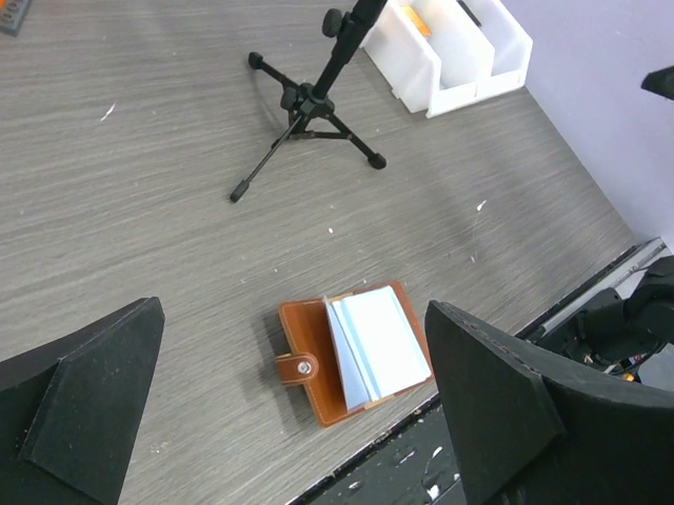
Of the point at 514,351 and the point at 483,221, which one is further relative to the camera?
the point at 483,221

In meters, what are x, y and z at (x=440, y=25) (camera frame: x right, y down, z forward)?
(0.143, -0.315, 0.642)

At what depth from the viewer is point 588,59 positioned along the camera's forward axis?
0.749 meters

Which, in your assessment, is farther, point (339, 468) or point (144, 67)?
point (144, 67)

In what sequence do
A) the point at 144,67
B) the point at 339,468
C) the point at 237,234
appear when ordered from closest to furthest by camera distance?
the point at 339,468, the point at 237,234, the point at 144,67

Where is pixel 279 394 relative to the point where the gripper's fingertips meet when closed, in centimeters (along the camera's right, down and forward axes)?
(-3.2, 9.7, 22.2)

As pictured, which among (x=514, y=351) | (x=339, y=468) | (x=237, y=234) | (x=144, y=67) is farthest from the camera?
(x=144, y=67)

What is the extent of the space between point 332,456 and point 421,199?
1.017ft

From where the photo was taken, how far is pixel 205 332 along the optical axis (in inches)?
14.27

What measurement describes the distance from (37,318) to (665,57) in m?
0.843

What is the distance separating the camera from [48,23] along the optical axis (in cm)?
41.6

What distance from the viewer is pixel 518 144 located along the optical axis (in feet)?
2.307

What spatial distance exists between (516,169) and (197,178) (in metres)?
0.463

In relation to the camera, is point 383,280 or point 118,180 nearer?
point 118,180

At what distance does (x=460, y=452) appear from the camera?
0.121 meters

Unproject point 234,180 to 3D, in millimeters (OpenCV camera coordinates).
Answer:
(-101, -70, 439)

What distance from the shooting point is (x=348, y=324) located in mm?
421

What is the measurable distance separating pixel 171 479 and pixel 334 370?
5.66 inches

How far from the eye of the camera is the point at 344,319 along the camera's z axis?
422 millimetres

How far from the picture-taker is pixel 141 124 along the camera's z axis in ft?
1.368

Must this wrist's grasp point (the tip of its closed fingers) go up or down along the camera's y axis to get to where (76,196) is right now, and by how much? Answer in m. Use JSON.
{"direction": "up", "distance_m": 0.066}

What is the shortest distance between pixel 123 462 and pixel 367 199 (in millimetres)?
421

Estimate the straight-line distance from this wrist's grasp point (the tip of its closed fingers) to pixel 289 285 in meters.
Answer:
0.271

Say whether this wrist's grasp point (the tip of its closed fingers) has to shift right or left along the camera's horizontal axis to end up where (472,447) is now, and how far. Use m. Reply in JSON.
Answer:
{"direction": "right", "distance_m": 0.048}

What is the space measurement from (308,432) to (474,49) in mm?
531

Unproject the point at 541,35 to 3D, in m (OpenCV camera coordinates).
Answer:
(0.341, -0.364, 0.785)

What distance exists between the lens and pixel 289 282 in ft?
1.375
